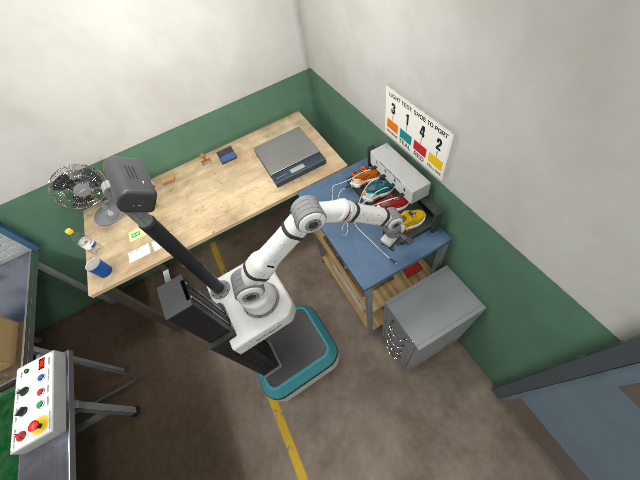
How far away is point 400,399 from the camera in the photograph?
183.9 cm

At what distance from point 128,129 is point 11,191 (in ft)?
2.392

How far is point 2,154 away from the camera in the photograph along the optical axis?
60.76 inches

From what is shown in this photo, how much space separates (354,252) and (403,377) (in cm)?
99.3

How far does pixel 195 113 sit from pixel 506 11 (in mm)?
1681

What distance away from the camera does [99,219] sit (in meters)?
1.844

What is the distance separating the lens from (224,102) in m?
1.887

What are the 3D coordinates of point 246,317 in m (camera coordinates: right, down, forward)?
(-0.309, 0.326, 1.250)

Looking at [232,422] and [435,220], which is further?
[232,422]

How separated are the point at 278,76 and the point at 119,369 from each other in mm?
2339

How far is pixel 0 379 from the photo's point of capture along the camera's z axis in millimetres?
1497

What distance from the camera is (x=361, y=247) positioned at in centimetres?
147.8

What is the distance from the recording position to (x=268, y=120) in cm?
211.7

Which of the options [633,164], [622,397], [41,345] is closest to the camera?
[633,164]

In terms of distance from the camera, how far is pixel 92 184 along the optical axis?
1660 mm

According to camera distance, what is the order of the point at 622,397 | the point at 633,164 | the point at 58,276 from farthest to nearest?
the point at 58,276
the point at 622,397
the point at 633,164

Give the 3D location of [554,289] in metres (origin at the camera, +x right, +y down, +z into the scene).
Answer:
(0.800, 0.169, 1.015)

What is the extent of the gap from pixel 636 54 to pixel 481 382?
179.9cm

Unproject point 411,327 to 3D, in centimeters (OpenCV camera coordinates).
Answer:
(44.9, 42.9, 145.9)

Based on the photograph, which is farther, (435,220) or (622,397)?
(435,220)

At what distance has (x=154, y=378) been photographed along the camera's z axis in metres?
2.141

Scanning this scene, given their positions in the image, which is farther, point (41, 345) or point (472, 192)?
point (41, 345)

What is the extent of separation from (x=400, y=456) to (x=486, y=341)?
81.5 centimetres
